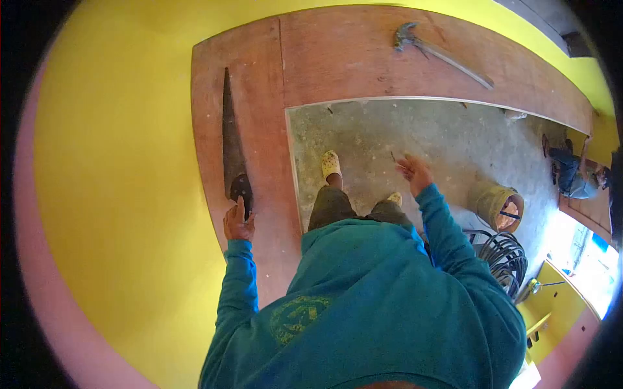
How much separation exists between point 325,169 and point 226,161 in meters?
0.761

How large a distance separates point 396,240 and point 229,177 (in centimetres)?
46.5

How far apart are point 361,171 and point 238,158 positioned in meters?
0.870

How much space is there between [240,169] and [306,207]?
834 mm

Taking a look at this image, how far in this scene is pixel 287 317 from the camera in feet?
0.696

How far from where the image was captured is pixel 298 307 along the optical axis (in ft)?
0.749

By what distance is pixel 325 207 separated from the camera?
2.092ft

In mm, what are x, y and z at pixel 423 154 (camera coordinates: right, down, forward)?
(682, -260, 1143)

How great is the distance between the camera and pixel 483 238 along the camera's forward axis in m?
1.143

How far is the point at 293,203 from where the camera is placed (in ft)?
1.831

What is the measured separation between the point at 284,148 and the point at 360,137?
80.2 cm

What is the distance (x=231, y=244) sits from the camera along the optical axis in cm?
47.7

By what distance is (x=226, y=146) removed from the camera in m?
0.517

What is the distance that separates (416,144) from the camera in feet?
3.725

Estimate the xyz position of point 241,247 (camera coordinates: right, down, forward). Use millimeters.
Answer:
(-196, 137, 483)

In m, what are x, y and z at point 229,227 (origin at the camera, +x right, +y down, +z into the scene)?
(-0.235, 0.087, 0.497)

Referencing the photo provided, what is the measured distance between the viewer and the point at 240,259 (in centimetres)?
46.7
